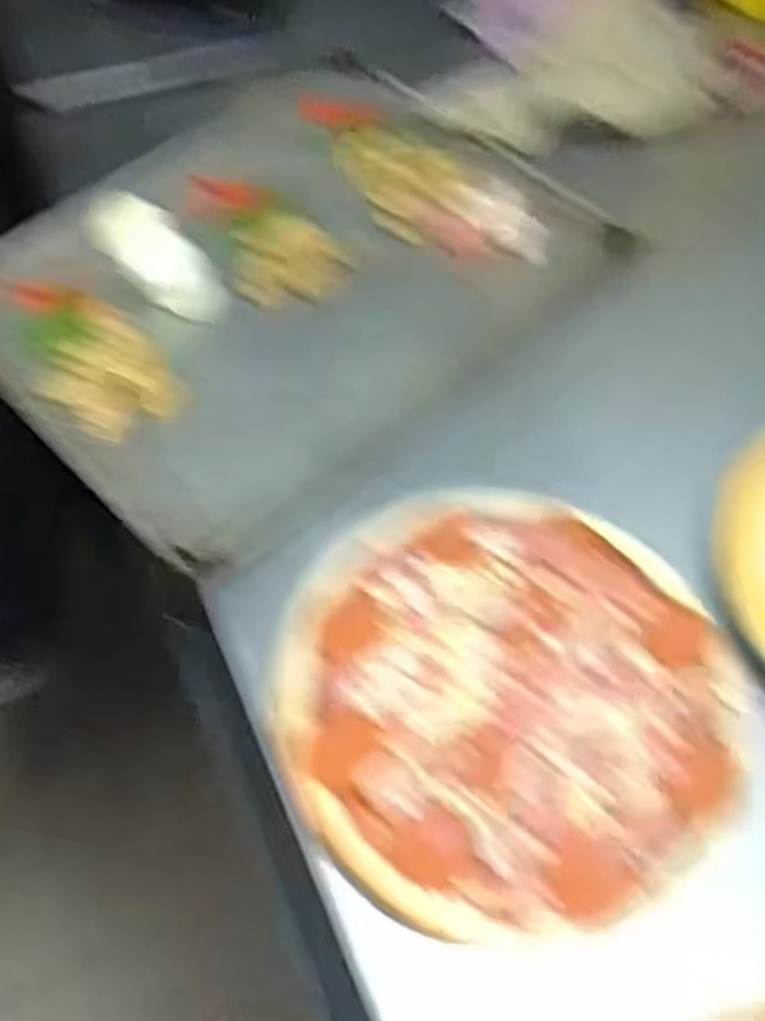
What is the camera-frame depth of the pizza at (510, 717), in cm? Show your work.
Edges: (271, 717), (742, 717)
True size parallel to the image plane ~ 26.5 cm
Size in pixels = 742 - 271 = 471 px
Focal length ~ 990 px
Depth = focal length * true size / size in pixels = 990 * 26.5 / 471 = 55.7 cm
